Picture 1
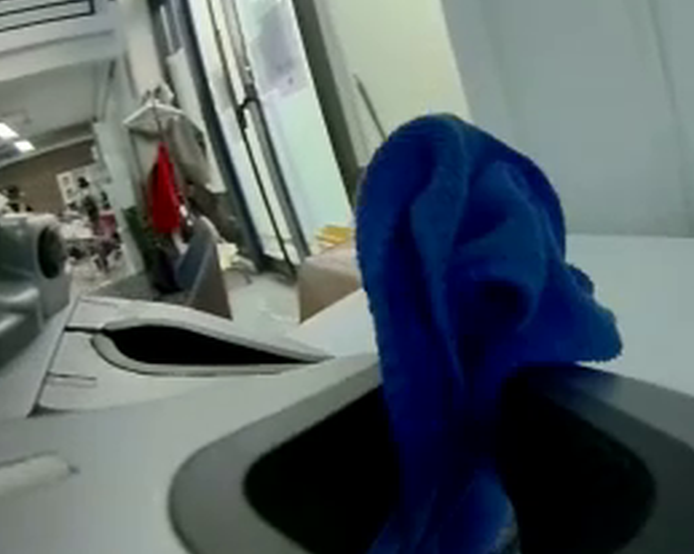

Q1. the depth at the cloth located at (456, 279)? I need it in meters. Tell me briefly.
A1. Estimated at 0.08 m.

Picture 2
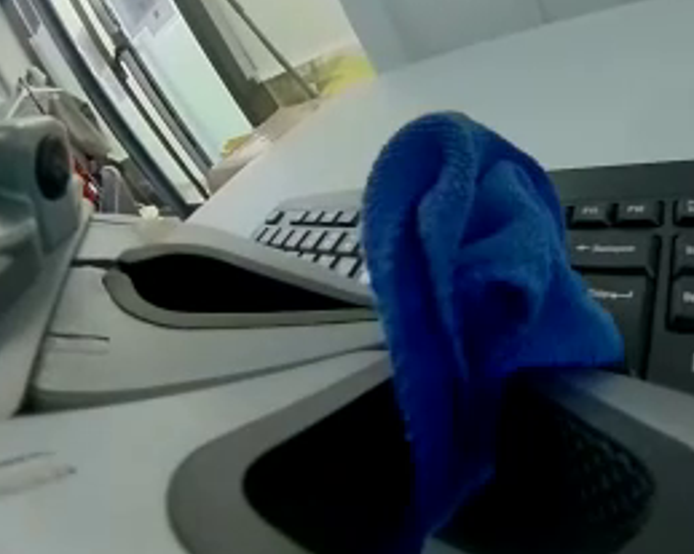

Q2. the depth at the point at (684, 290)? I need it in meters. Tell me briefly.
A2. Roughly 0.10 m from the viewpoint.

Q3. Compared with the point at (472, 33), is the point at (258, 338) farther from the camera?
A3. nope

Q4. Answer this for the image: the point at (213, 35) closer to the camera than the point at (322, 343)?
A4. nope

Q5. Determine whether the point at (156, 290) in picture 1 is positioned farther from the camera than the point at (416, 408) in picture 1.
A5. yep

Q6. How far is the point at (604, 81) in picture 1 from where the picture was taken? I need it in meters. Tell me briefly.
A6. Somewhere near 0.47 m.

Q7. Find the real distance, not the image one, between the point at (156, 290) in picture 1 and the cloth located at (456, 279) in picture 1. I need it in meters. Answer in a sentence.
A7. They're about 3.83 m apart.

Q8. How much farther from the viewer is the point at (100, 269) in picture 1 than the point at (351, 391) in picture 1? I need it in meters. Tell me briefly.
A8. By about 4.67 m.

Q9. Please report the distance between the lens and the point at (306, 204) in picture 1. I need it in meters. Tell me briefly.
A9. Somewhere near 2.15 m.

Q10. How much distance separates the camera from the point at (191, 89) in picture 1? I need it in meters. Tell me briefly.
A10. About 2.99 m from the camera.

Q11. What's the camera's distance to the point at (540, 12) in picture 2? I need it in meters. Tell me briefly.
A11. 0.49 m.

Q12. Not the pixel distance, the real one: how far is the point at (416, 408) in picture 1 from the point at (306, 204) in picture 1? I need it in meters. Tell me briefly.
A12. approx 2.11 m

